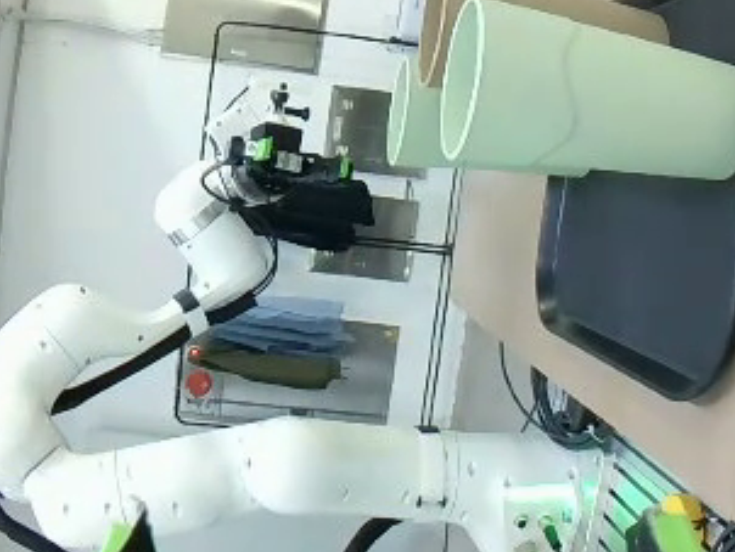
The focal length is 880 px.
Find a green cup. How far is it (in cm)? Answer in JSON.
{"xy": [609, 103], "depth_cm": 42.4}
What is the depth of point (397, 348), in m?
4.43
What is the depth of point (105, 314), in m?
1.07
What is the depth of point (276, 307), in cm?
408.8
